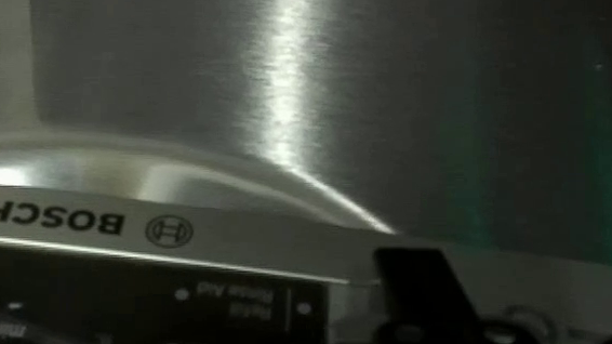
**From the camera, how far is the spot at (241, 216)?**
20.0 cm.

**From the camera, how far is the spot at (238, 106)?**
27.7 cm.

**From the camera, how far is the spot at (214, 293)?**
18.1 cm.

